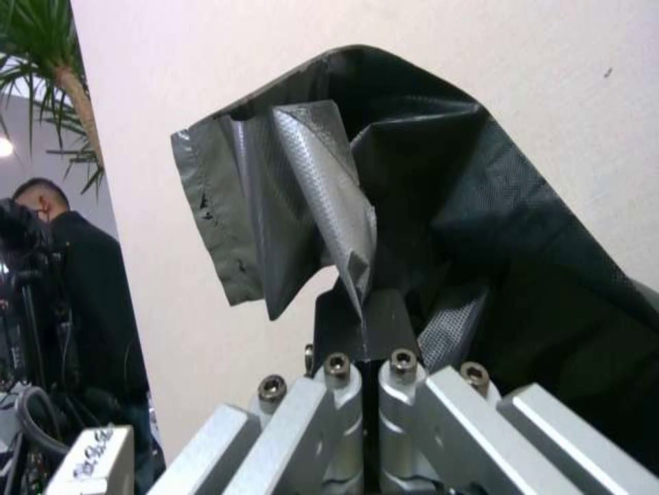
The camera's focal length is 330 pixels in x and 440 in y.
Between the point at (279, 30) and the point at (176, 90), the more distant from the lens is the point at (176, 90).
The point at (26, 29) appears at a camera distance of 0.98 m.
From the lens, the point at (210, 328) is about 0.47 m away.
